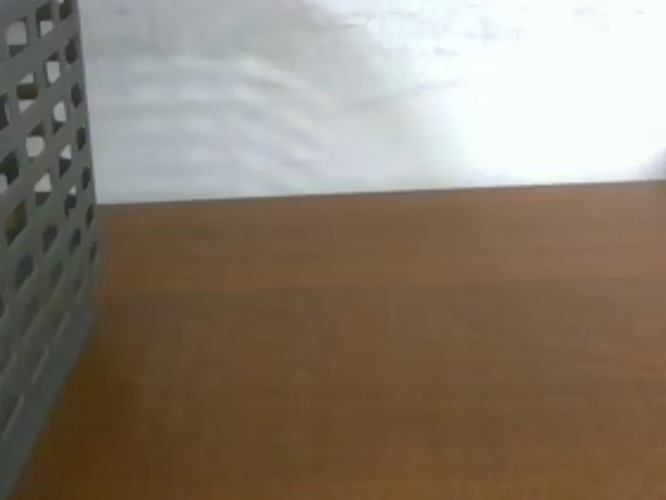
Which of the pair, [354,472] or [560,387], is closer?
[354,472]

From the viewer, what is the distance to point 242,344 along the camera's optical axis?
0.444 meters

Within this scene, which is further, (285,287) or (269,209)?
(269,209)

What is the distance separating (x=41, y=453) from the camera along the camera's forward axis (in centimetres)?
36.3

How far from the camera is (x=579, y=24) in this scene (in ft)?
1.924

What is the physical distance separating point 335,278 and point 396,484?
19.3 centimetres

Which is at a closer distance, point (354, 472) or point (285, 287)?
point (354, 472)

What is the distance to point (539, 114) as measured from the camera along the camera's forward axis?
2.024 ft

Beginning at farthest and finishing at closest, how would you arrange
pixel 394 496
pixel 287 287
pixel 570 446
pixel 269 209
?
1. pixel 269 209
2. pixel 287 287
3. pixel 570 446
4. pixel 394 496

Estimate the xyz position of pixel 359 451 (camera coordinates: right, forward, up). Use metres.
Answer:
(0.012, 0.359, -0.095)

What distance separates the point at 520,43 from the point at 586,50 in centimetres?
4.9

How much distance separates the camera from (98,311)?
482mm

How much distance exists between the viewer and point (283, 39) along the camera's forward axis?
1.960ft

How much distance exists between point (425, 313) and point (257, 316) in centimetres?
10.2

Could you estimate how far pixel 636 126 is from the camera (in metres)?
0.619

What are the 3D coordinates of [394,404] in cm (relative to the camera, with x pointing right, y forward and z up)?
(3.0, 38.9, -7.8)

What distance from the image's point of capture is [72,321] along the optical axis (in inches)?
16.02

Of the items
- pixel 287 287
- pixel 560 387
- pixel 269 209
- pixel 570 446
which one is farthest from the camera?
pixel 269 209

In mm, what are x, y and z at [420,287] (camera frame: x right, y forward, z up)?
(54, 493, -25)

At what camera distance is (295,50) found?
0.601 meters

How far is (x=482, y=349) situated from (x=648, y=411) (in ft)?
0.294

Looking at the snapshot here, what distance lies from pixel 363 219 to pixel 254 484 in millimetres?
286
